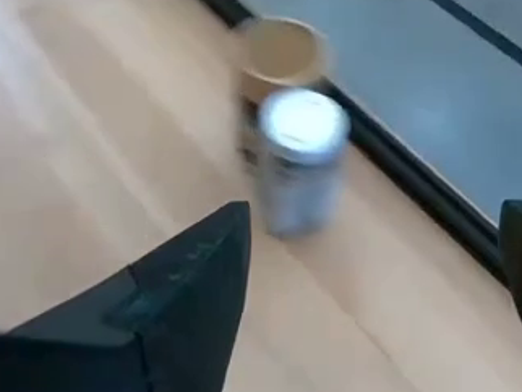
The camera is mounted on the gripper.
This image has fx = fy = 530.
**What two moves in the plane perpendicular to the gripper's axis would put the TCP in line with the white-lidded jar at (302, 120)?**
left by 2.4 centimeters / down by 4.2 centimeters

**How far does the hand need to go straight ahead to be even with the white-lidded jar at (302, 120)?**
18.9 centimeters

